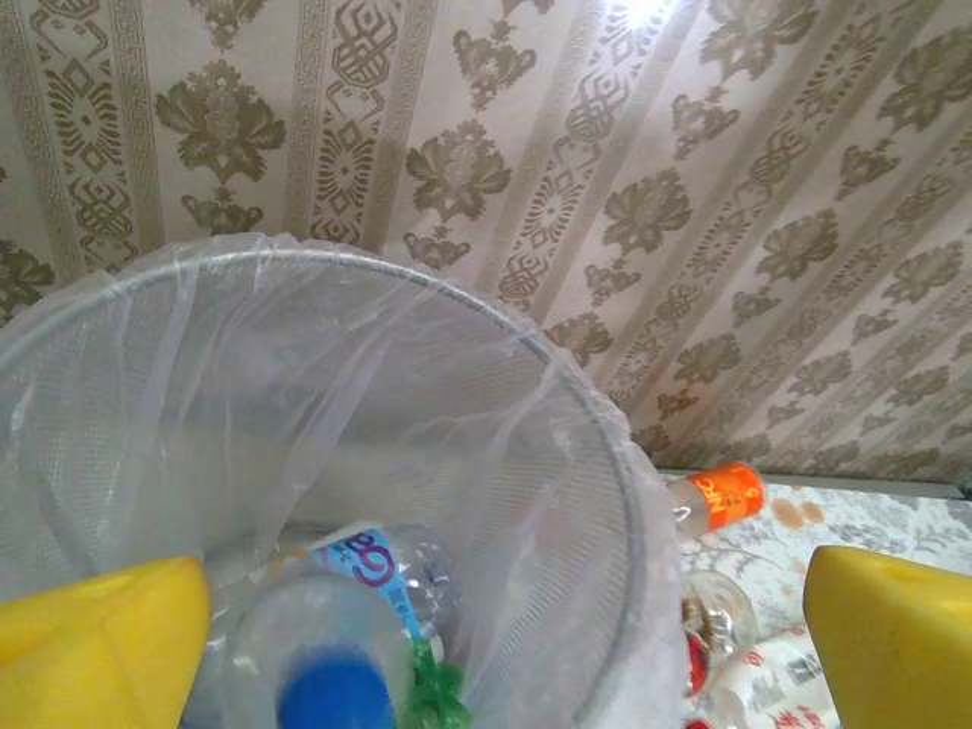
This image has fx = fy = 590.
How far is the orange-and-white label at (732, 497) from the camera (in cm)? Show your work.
Real size ≈ 5.5 cm
Edge pixels: (719, 466), (741, 518)
Size in the image = √((741 - 719)² + (518 - 466)²) = 56 px
Distance = focal length × real size / size in the image = 590 × 5.5 / 56 = 57.9 cm
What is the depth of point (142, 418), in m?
0.293
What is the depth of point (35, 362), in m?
0.223
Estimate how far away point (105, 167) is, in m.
0.349
